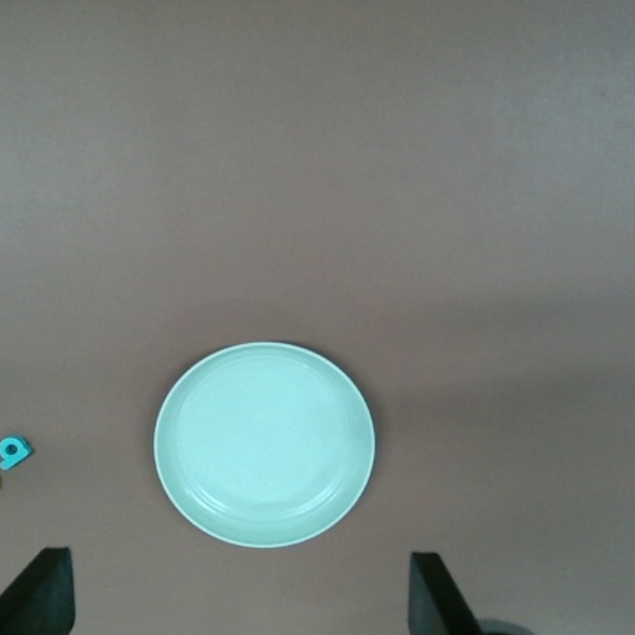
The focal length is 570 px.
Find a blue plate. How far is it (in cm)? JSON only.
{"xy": [266, 436], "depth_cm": 53.2}
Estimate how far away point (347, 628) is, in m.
0.588
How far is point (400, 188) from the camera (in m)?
0.485
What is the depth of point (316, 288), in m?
0.503
